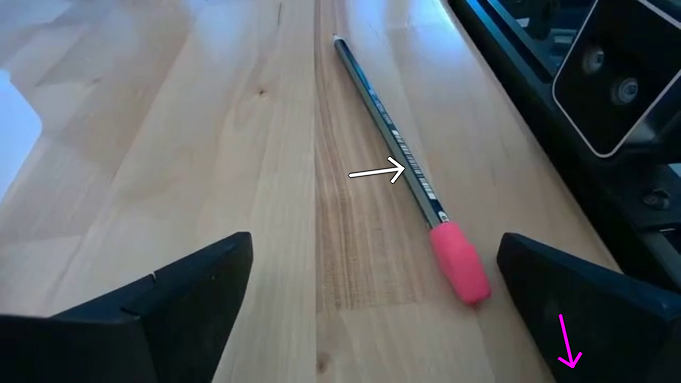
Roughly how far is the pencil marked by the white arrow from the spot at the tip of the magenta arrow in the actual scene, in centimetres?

8.3

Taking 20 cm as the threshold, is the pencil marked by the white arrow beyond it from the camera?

No

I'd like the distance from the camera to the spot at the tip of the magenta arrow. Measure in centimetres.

7.7

